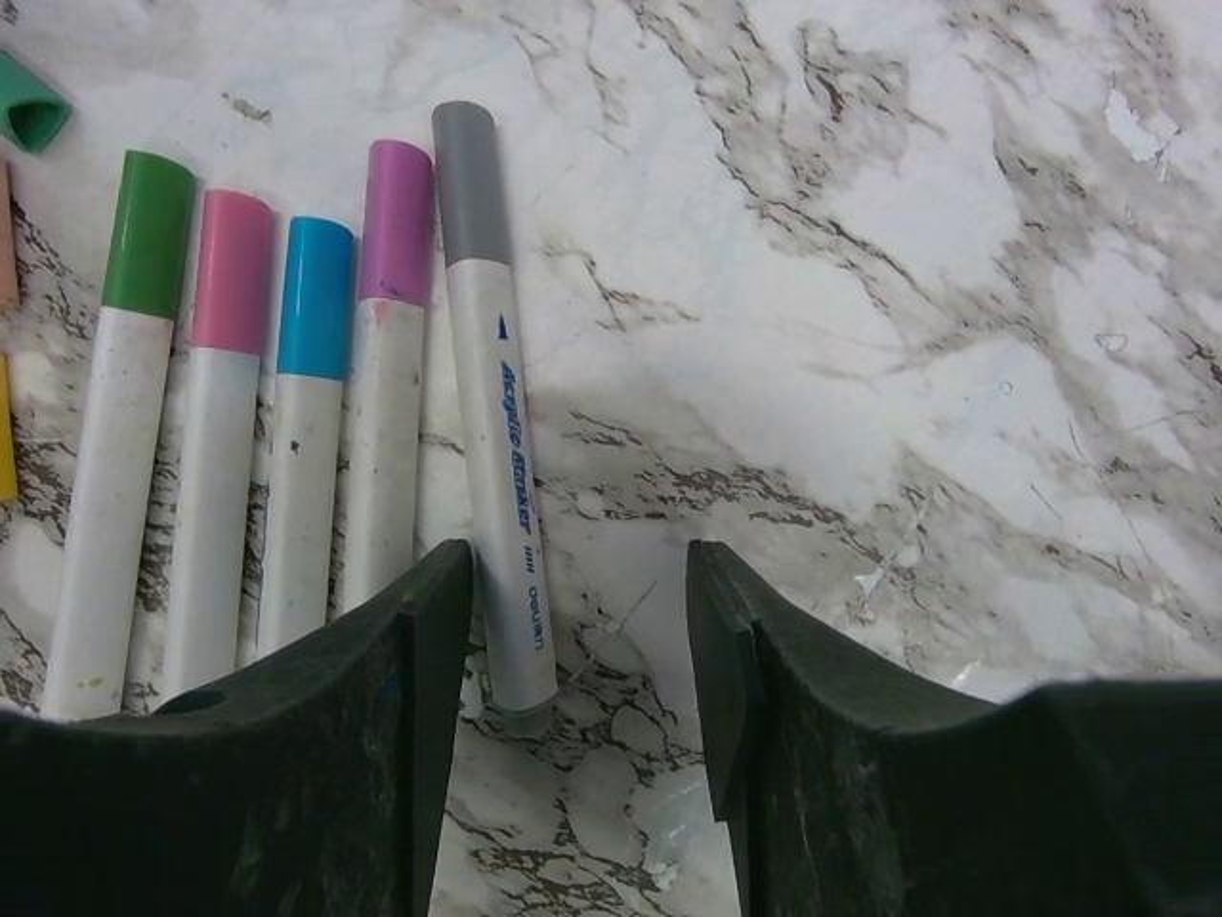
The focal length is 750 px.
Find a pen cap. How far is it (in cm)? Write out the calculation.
Position in the image: (316, 314)
Edges: (311, 375), (326, 221)
Size in pixels = sqrt((326 - 311)^2 + (375 - 221)^2) = 155 px
Actual size ≈ 3.0 cm
Depth = focal length * actual size / size in pixels = 750 * 3.0 / 155 = 14.5 cm
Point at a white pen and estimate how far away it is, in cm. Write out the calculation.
Position in the image: (510, 583)
Edges: (459, 101), (527, 728)
Size in pixels = sqrt((527 - 459)^2 + (728 - 101)^2) = 631 px
Actual size ≈ 12.6 cm
Depth = focal length * actual size / size in pixels = 750 * 12.6 / 631 = 15.0 cm
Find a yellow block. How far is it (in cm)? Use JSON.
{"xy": [6, 425], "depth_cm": 14.9}
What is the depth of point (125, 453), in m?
0.143
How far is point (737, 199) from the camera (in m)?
0.152
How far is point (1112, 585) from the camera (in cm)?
15.6
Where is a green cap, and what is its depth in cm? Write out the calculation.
Position in the image: (146, 266)
Edges: (138, 313), (163, 158)
Size in pixels = sqrt((163 - 138)^2 + (313 - 158)^2) = 157 px
Actual size ≈ 3.0 cm
Depth = focal length * actual size / size in pixels = 750 * 3.0 / 157 = 14.3 cm
